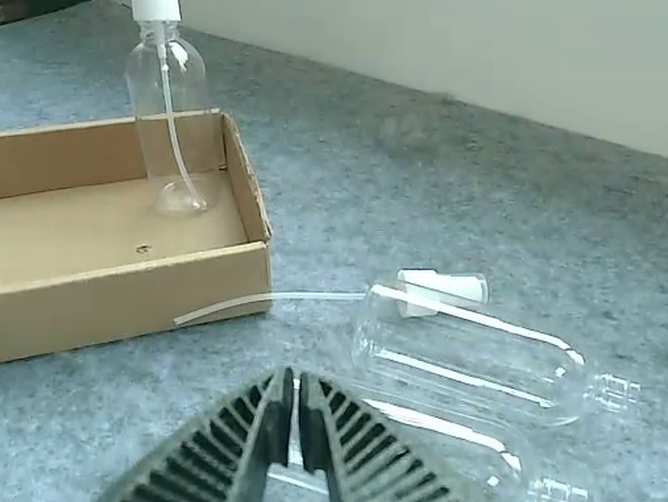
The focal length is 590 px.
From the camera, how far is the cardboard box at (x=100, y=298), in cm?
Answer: approximately 25.2 centimetres
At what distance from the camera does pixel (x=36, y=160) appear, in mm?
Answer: approximately 357 millimetres
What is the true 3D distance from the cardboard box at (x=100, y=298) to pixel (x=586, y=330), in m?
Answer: approximately 0.221 metres
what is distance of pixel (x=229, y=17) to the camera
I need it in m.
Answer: approximately 0.587 metres
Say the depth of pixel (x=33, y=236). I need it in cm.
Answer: approximately 33.4 centimetres
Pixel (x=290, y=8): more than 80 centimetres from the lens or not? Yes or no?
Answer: no
